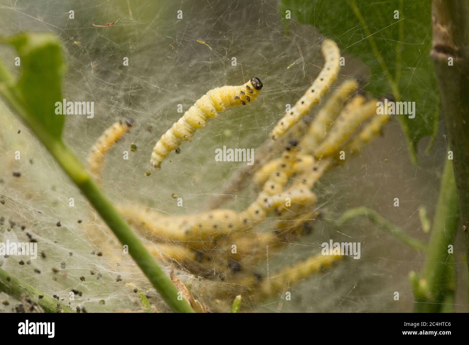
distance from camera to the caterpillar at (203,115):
0.089 meters
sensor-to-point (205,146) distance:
0.100 meters
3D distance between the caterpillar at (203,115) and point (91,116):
0.023 meters
